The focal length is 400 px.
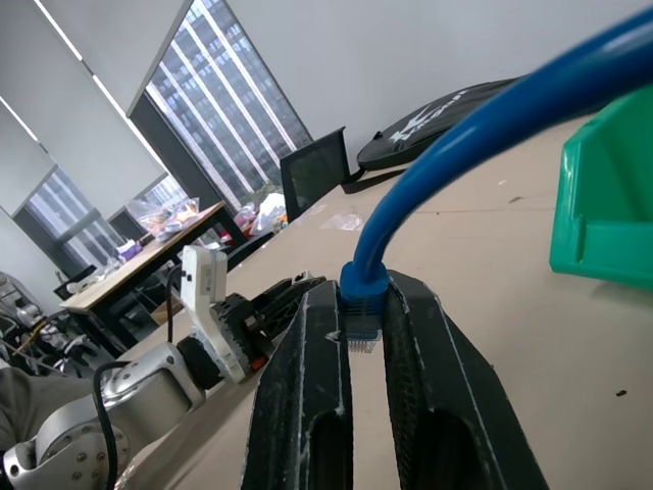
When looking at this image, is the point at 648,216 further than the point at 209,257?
No

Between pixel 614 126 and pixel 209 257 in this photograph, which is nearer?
pixel 614 126

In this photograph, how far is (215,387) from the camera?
343 mm

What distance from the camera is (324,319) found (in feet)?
0.252

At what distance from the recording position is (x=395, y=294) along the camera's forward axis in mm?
84

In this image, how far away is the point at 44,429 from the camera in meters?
0.280

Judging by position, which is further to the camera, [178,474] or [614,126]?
[178,474]

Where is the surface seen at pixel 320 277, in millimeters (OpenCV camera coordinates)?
(0, 30, 378)

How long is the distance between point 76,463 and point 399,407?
29.5 centimetres

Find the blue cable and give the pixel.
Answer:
[480, 123]

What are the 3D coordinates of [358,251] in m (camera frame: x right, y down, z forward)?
(0.007, 0.001, 0.080)

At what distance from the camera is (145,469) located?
0.301 m

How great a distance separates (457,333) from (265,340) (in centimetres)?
26.9

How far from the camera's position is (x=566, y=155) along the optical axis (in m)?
0.183

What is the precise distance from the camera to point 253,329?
320 mm

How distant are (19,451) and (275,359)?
30.6cm

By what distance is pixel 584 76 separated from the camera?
0.135 ft

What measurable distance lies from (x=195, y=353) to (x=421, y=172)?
298 millimetres
